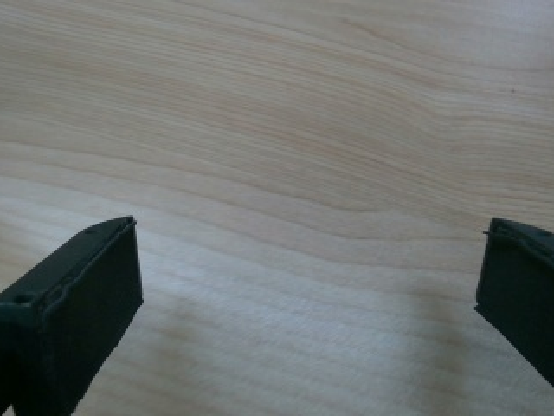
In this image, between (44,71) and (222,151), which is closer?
(222,151)

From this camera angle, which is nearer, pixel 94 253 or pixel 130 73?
pixel 94 253

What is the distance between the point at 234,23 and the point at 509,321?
0.522ft

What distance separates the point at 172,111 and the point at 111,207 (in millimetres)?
45

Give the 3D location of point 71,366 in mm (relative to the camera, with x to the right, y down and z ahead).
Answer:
(-35, 27, 64)

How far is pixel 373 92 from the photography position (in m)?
0.150

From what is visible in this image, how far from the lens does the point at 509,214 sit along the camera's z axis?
0.406 feet

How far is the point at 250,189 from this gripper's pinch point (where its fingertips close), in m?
0.029

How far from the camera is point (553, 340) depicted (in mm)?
71

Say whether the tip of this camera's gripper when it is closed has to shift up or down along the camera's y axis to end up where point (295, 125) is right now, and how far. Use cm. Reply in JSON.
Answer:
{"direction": "up", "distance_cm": 4.0}

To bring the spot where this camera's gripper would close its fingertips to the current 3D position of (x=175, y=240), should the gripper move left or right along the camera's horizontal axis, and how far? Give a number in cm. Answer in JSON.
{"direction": "left", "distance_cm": 4.1}

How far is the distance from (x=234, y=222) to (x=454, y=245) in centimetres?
7.1

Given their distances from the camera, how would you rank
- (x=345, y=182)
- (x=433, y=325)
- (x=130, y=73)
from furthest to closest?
1. (x=130, y=73)
2. (x=345, y=182)
3. (x=433, y=325)

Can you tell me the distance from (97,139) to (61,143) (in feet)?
0.046

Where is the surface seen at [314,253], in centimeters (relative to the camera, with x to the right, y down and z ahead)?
(1.2, 1.4, 11.8)

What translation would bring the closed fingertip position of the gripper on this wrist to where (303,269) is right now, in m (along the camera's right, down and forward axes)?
(0.000, 0.010, 0.004)

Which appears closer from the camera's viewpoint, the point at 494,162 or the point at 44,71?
the point at 494,162

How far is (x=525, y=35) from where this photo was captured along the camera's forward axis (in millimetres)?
165

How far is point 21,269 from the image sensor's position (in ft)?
0.385

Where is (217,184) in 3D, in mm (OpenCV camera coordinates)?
(-21, -8, 131)

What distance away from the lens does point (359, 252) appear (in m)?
0.118

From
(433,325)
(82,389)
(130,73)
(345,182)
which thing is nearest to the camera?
(82,389)

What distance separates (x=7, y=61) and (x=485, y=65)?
0.206m

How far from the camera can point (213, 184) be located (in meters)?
0.131

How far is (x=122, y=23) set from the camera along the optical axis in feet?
0.573

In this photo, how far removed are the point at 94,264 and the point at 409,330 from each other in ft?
0.277

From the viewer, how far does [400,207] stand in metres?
0.126
